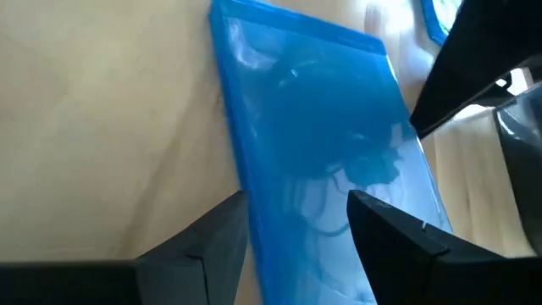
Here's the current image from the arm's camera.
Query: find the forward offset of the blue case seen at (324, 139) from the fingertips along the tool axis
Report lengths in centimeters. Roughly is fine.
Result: 5 centimeters
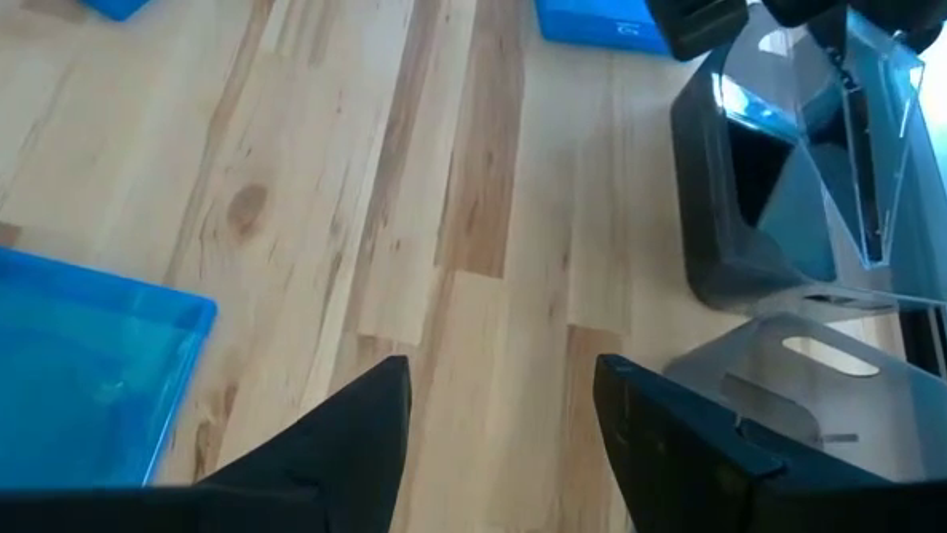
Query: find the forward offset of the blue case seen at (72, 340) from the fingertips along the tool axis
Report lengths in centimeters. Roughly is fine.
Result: 12 centimeters
